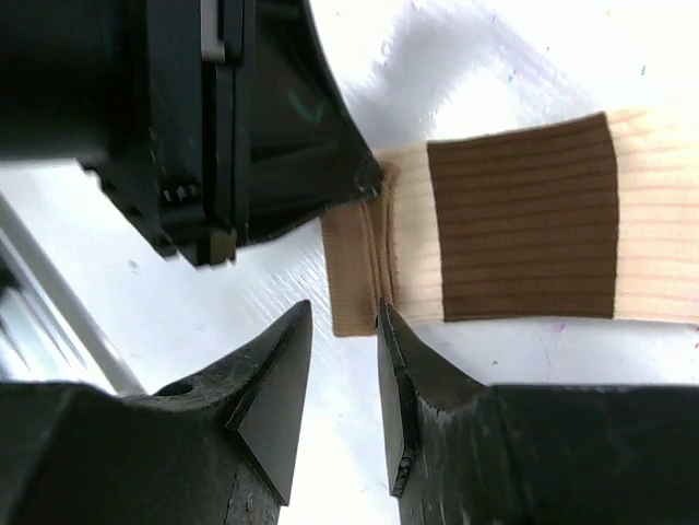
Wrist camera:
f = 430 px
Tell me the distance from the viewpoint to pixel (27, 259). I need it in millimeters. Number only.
264
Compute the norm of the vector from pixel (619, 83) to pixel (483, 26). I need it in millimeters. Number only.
58
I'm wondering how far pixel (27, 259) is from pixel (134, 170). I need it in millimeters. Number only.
225
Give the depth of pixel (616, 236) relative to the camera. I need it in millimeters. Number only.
162
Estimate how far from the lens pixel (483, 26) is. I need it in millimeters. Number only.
176
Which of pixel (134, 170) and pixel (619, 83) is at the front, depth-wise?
pixel (134, 170)
